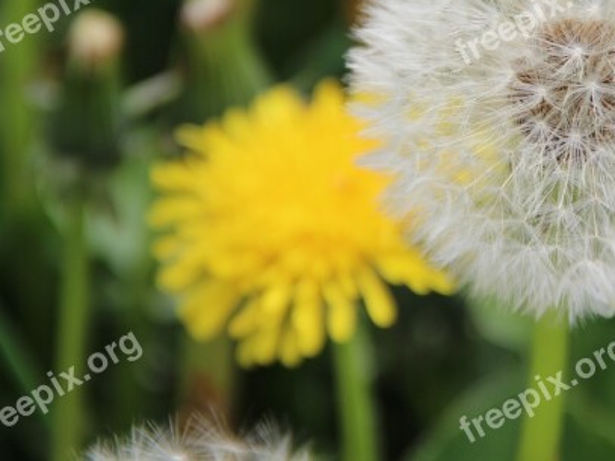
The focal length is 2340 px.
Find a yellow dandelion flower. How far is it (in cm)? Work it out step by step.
Location: (281, 230)
Edges: (218, 121), (348, 339)
Size in the image = √((348 - 218)² + (339 - 121)²) = 254 px
True size ≈ 2.7 cm
Distance from the camera = focal length × true size / size in the image = 2340 × 2.7 / 254 = 24.9 cm
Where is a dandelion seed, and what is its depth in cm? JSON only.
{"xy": [582, 91], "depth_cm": 22.5}
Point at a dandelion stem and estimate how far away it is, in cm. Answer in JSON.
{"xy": [21, 3], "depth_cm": 30.2}
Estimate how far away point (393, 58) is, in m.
0.228
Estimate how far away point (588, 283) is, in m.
0.220
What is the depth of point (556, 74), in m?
0.225
